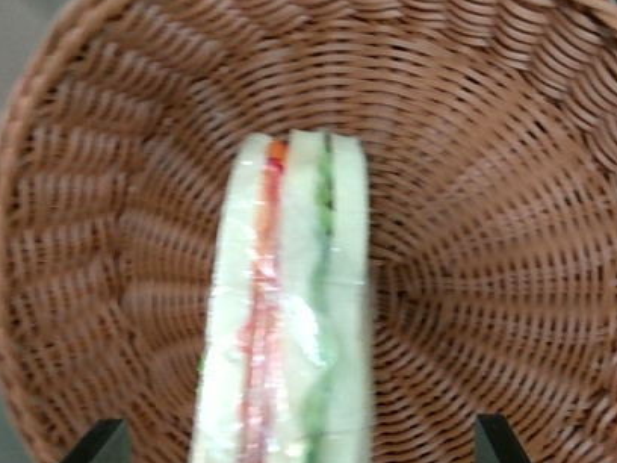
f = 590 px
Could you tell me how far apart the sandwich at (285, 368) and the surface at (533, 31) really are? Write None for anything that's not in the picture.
14.1 cm
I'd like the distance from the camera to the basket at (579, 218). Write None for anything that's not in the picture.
22.4 cm
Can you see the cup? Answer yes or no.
no
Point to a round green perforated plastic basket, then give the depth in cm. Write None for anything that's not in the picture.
None
